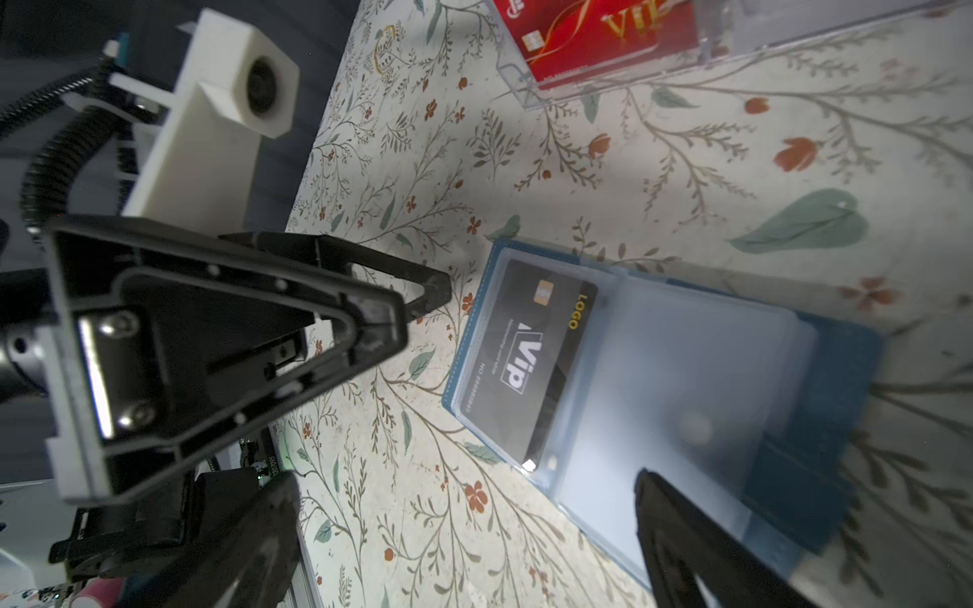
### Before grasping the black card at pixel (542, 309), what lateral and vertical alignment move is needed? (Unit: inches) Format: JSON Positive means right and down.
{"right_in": 1.5, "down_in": -0.3}

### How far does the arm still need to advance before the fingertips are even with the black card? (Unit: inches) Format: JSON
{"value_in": 3.3}

